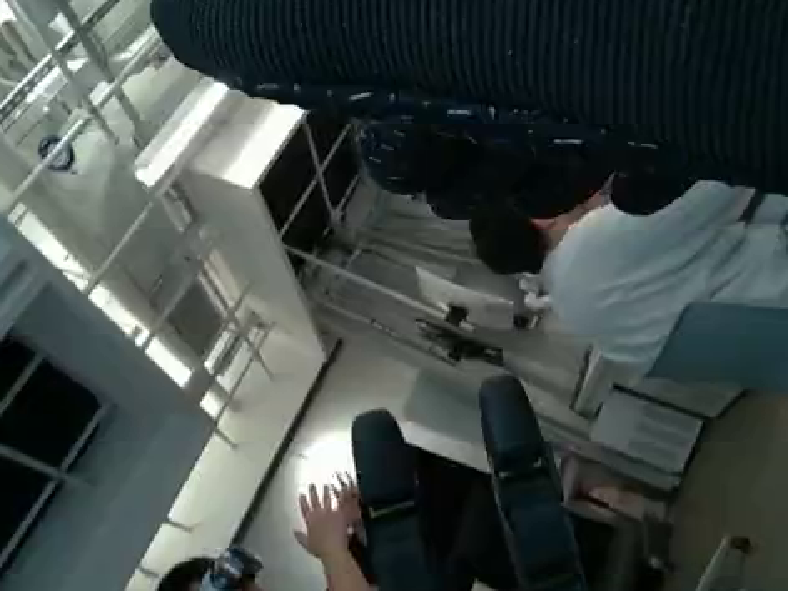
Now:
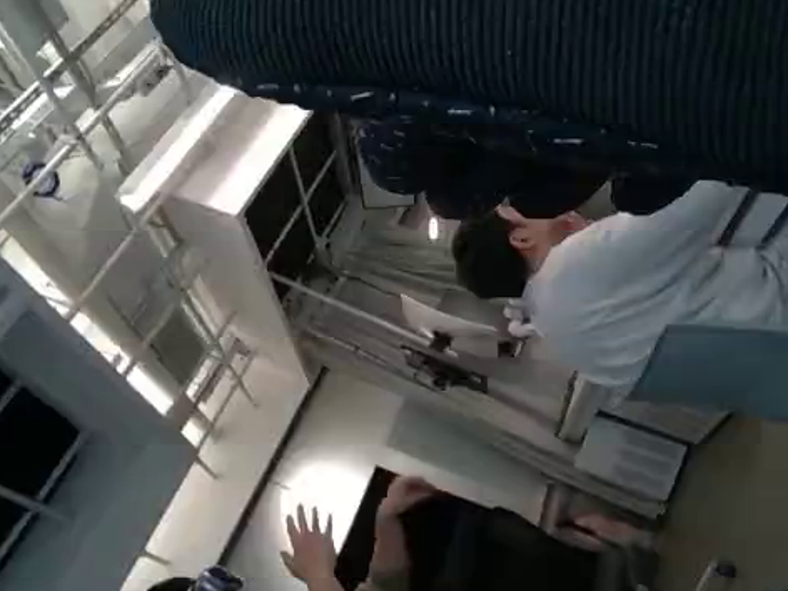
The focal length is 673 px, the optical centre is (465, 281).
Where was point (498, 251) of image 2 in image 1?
[517, 228]
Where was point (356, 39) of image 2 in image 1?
on the gripper
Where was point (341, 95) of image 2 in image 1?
on the gripper
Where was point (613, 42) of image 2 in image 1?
on the gripper
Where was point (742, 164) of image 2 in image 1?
on the gripper
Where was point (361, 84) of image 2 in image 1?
on the gripper
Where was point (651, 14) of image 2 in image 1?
on the gripper
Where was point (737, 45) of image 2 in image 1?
on the gripper
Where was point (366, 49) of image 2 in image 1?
on the gripper
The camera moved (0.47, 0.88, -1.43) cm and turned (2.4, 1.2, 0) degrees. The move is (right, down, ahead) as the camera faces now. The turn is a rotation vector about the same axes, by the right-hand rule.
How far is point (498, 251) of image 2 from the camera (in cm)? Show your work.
Same point in image 1: (517, 228)
Lens distortion: small
Without the rotation = (517, 228) rotated by (-2.4, -1.2, 0) degrees = (503, 256)
Parallax in x = 503 - 498 = 5 px, too small to triangulate
Depth by eye ≈ 133.2 cm
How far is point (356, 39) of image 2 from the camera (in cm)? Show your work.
Same point in image 1: it moves with the camera, so can't triangulate
Depth by eye ≈ 7.8 cm
